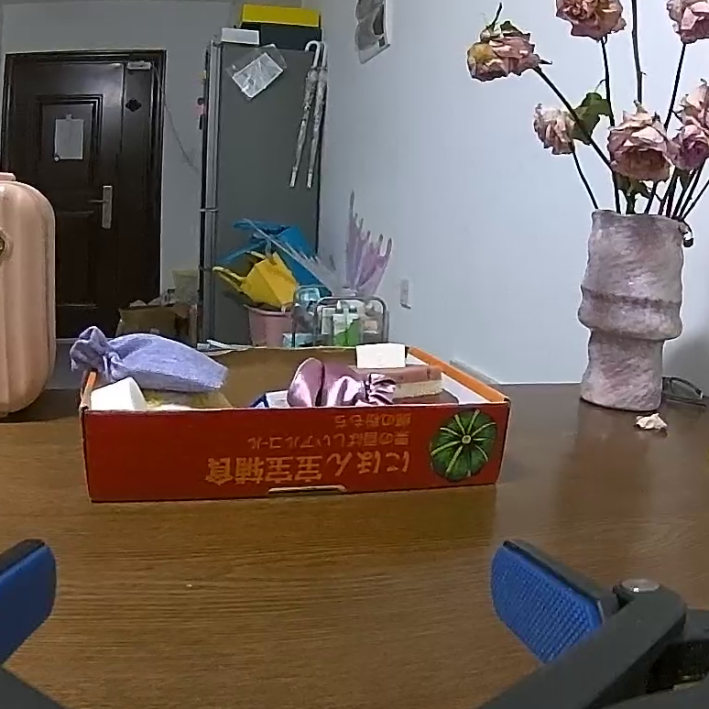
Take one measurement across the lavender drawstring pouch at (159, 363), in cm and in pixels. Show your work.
Actual span: about 13.4 cm
Endpoints: (71, 349), (227, 374)
Span in the image = sqrt((227 - 71)^2 + (374 - 349)^2) = 158 px
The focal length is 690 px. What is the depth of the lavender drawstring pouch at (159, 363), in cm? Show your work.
Depth = focal length * actual span / span in the image = 690 * 13.4 / 158 = 58.5 cm
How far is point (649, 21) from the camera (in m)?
0.919
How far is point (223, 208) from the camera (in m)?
3.178
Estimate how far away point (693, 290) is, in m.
0.893
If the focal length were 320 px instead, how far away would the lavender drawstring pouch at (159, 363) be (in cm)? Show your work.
Depth = focal length * actual span / span in the image = 320 * 13.4 / 158 = 27.1 cm
